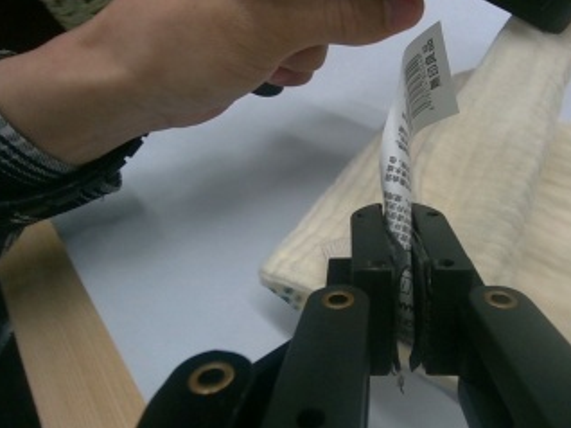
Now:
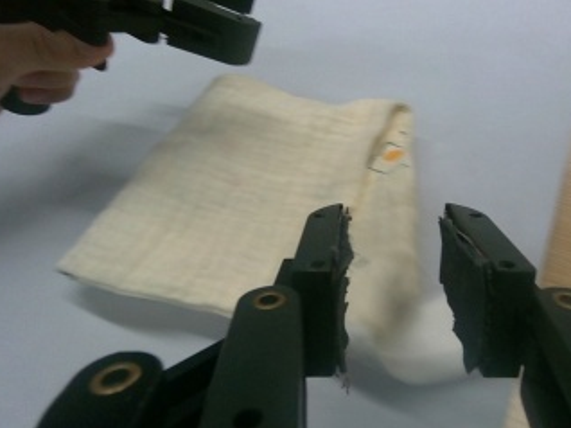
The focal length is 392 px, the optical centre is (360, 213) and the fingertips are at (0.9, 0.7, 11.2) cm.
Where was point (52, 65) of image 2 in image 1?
[347, 38]
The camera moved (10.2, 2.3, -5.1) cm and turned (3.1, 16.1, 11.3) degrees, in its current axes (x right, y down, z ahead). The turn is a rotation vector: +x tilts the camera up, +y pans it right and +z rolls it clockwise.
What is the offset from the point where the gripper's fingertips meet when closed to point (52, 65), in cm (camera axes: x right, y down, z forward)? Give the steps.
Same point in image 1: (347, 38)
Lens distortion: small
Without the rotation = (347, 38) rotated by (-3.1, -16.1, -11.3) degrees = (201, 70)
Parallax in x = 201 - 52 = 149 px
Pixels from centre = 201 - 360 = -159 px
Depth = (focal length · move right - pixels from centre · move ahead) / parallax = (392 · 10.2 - (-159) · (-5.1)) / 149 = (3998.4 - 810.9) / 149 = 3187.5 / 149 = 21.4 cm
Right of the camera ≈ -17.0 cm
Down from the camera ≈ -8.2 cm
Offset = (right, down, depth) - fingertips = (-17.0, -8.2, 21.4) - (0.9, 0.7, 11.2) = (-17.9, -8.9, 10.2) cm
Would the fingertips close on that exact spot? no
